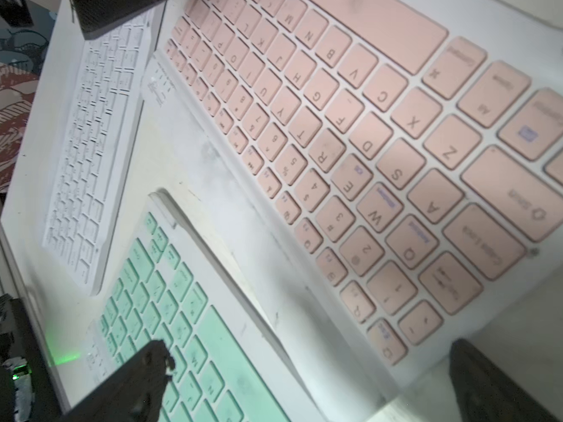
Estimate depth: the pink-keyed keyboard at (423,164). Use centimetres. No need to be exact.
The depth is 11 cm.
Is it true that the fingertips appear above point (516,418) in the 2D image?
Yes.
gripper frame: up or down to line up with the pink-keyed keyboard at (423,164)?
You'd move up.
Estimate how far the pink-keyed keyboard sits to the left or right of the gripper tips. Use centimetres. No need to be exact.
4 cm to the right, more or less.
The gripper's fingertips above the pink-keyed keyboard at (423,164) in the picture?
No.
